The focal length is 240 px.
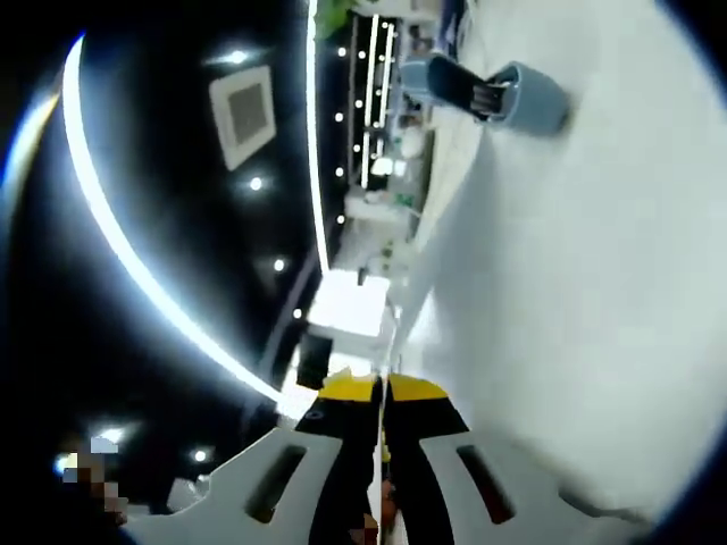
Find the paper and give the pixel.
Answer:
[389,352]

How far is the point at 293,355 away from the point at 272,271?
6.489 ft

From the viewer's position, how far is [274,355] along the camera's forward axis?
13.750ft

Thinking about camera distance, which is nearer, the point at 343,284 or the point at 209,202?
the point at 209,202

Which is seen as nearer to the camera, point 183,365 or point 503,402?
point 503,402

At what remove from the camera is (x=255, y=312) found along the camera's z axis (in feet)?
11.39

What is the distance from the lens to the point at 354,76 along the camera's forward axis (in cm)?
453.2

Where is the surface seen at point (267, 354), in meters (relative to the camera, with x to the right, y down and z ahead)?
(-2.085, 1.698, 3.966)

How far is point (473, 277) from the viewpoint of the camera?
160mm

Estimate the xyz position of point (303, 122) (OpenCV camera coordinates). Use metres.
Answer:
(-1.306, -2.493, 3.549)

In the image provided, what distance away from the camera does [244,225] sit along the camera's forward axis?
2.88 meters

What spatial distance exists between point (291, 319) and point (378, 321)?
5.999ft

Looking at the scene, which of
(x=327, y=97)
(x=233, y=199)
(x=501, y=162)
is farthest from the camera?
(x=327, y=97)

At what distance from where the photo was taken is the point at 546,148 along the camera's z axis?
74 millimetres

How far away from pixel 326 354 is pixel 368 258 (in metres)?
3.85

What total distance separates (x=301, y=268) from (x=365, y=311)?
164.9 centimetres

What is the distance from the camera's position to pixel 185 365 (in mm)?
1967

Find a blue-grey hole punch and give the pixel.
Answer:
(507,97)

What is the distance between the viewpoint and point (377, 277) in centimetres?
564.3

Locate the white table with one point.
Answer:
[591,284]
